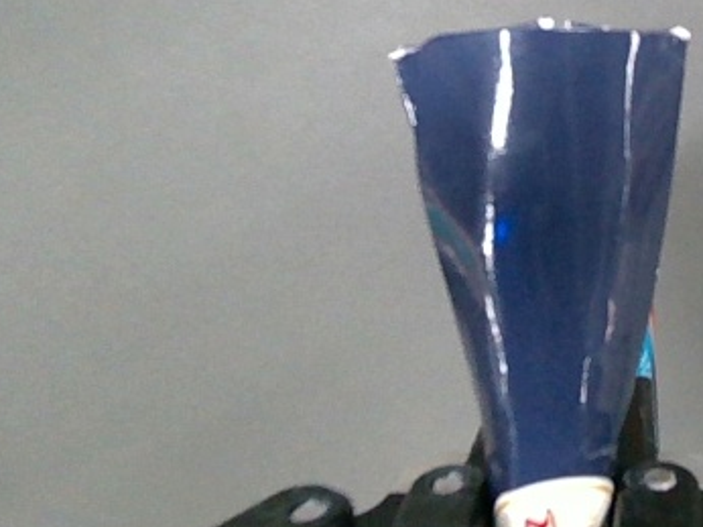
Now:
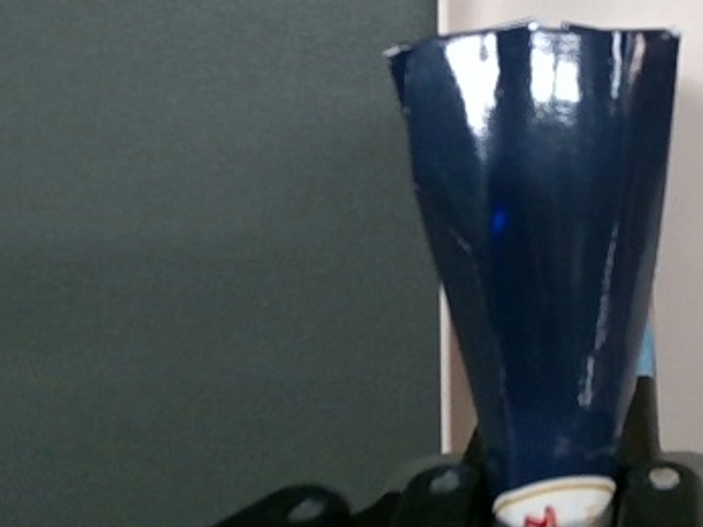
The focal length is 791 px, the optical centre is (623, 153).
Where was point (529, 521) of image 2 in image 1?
moved
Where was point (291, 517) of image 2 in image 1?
on the gripper
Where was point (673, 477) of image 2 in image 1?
on the gripper
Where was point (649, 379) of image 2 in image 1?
on the gripper
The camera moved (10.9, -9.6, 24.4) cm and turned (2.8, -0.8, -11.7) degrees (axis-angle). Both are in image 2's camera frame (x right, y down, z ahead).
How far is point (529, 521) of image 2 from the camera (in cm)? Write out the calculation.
Match in image 1: it moved, so can't triangulate
Depth by eye ≈ 10.7 cm
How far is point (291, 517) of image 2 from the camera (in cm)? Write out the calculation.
Match in image 1: it moves with the camera, so can't triangulate
Depth by eye ≈ 10.7 cm
